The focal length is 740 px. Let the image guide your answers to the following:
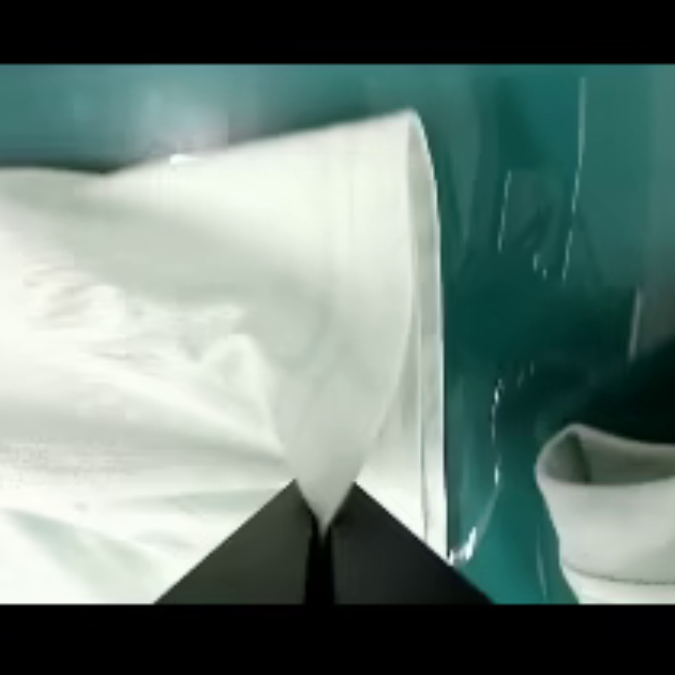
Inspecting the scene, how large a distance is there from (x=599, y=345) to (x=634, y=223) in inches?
1.40

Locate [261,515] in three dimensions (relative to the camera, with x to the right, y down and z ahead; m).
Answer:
(-0.014, 0.033, 0.135)

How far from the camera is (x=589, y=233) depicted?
21.3 centimetres

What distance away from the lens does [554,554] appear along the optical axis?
9.52 inches

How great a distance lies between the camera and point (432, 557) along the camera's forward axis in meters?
0.117

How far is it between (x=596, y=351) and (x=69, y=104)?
6.97 inches

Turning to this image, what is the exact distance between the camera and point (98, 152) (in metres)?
0.231

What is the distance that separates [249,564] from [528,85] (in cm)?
15.3

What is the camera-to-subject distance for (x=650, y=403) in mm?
223

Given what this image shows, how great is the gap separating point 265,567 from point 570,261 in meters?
0.141

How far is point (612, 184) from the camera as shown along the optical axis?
0.687ft

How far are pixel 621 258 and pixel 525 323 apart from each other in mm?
31

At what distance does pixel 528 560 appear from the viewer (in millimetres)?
245

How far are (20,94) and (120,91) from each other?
0.034 metres

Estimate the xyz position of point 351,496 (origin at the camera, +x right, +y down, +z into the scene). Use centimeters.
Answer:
(0.3, 3.2, 14.5)

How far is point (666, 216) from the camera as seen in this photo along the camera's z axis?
0.210 meters

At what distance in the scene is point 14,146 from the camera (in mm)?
235

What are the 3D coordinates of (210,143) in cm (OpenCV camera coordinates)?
(-3.9, -5.9, 22.5)
